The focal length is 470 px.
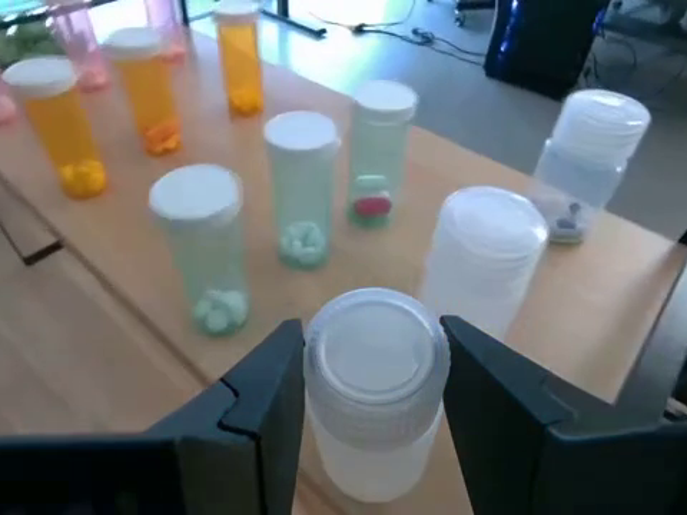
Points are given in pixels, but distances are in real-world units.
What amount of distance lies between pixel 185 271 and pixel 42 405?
23.1 centimetres

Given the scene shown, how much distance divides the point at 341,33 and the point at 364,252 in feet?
10.135

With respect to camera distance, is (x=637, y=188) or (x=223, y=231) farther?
(x=637, y=188)

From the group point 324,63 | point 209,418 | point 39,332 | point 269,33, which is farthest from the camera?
point 269,33

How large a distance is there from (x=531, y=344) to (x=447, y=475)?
64 millimetres

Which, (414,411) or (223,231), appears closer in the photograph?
(414,411)

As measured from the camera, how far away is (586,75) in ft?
8.196

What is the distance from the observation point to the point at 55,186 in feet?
0.758

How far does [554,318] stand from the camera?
189mm

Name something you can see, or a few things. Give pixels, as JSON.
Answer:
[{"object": "clear white-capped bottle", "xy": [374, 375]}]

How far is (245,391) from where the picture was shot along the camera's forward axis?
7.0cm

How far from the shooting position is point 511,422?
0.224 ft

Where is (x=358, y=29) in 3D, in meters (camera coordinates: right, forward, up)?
(0.096, 3.000, 1.483)

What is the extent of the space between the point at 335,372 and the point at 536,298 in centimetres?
13.4

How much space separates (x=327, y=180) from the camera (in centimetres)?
17.2

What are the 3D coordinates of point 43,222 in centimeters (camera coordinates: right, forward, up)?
(-14.7, 22.1, 1.7)

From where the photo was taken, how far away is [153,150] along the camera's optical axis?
0.250 meters

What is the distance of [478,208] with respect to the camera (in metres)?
0.139
